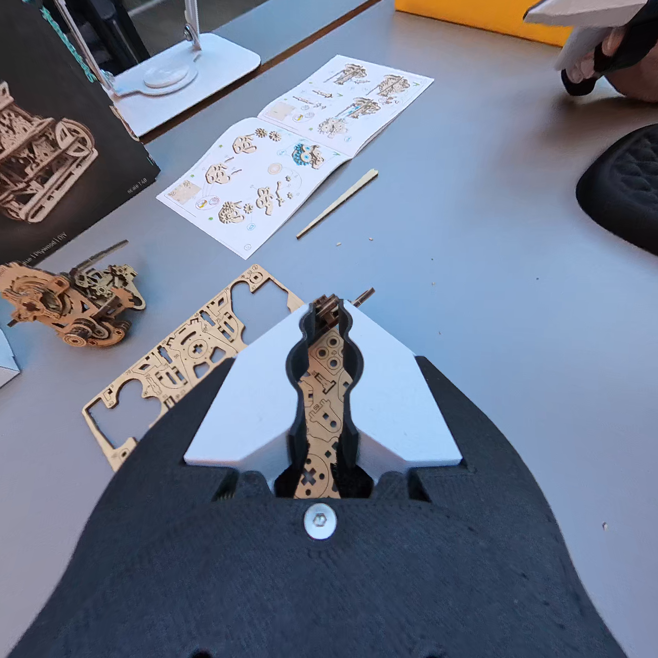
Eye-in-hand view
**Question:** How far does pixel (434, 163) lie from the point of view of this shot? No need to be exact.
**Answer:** 26 cm

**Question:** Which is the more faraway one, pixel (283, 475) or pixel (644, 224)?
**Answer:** Pixel (644, 224)

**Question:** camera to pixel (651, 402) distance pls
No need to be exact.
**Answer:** 16 cm

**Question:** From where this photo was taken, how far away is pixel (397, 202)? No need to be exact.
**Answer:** 25 cm

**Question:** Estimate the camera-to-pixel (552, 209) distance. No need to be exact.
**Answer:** 22 cm

